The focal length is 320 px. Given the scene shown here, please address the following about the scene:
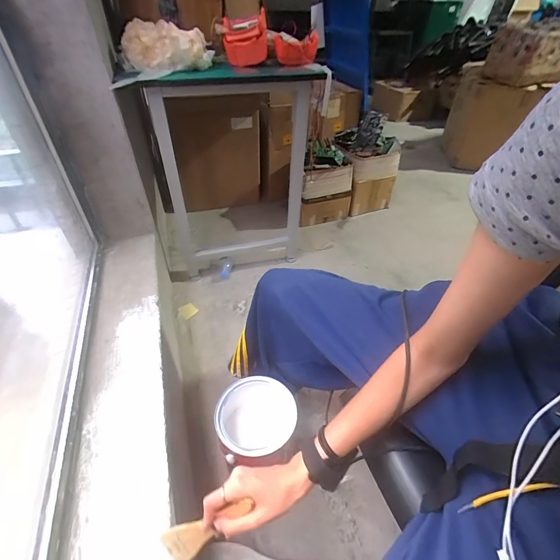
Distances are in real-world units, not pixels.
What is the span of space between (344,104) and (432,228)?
32.19 inches

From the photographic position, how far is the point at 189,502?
0.76 meters

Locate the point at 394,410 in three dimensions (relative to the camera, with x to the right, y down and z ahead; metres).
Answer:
(0.139, 0.159, 0.385)

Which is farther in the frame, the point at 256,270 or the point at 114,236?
the point at 256,270

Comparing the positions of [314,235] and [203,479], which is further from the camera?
[314,235]

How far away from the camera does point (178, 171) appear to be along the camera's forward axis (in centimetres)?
147.2

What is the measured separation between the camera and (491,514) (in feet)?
1.00

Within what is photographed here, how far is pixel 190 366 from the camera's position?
41.46 inches

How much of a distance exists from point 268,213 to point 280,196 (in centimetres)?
12.1

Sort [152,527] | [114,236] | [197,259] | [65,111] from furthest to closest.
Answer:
[197,259]
[114,236]
[65,111]
[152,527]

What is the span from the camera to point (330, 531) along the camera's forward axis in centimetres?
75.1

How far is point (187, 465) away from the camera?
81.7cm

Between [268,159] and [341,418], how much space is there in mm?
1484

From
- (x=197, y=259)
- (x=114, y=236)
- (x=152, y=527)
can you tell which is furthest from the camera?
(x=197, y=259)

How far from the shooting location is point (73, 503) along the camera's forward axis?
1.636ft

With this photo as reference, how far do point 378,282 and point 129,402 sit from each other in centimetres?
108.9

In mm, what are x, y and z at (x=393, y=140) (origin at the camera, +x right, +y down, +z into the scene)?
(559, -686, 1565)

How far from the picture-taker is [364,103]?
1.83 m

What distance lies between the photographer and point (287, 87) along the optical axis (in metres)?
1.09

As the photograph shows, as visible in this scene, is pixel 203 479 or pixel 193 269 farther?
pixel 193 269

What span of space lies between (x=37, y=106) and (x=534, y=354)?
1.06 metres

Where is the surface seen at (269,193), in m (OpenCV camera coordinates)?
(-0.061, -0.482, 1.767)

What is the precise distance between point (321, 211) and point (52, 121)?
1.14 meters
